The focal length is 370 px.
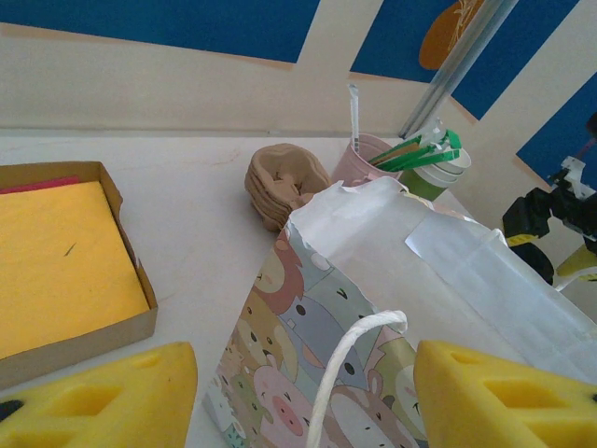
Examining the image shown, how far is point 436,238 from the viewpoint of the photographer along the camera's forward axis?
0.246m

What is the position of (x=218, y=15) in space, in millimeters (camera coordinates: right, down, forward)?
(-115, -297, 520)

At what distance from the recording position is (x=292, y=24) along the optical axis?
1.914 ft

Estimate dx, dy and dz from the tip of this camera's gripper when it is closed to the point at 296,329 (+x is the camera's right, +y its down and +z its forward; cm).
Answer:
(-0.3, 2.0, 9.9)

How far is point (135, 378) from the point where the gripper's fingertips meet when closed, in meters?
0.040

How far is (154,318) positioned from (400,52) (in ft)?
2.217

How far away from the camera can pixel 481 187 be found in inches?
32.22

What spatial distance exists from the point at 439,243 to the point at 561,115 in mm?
627

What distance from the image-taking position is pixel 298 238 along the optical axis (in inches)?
6.79

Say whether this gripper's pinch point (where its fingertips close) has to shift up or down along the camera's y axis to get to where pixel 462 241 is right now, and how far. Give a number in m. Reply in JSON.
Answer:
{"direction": "up", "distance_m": 0.023}

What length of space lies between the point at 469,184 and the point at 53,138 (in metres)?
0.805

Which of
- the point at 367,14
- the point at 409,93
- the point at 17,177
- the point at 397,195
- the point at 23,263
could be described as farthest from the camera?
the point at 409,93

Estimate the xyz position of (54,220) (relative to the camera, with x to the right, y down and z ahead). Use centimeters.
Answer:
(-26.4, -0.3, 39.2)

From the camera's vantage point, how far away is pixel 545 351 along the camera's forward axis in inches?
8.84

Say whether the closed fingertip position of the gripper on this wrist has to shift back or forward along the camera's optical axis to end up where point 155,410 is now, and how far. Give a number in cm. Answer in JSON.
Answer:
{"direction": "back", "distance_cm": 2.3}

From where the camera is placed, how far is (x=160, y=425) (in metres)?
0.073

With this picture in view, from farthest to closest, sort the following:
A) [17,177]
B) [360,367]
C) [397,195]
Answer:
[17,177] → [397,195] → [360,367]

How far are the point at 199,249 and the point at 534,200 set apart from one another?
0.435 meters

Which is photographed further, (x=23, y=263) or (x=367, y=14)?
(x=367, y=14)

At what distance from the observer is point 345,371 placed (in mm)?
173

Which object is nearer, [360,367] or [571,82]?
[360,367]

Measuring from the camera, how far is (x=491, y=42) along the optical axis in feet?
2.507

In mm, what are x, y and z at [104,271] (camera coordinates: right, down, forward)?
(-201, 49, 378)

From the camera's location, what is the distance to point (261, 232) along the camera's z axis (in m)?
0.524

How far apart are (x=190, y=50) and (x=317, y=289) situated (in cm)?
49.6

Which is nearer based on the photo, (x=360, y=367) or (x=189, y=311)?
(x=360, y=367)

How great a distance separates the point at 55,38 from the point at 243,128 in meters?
0.322
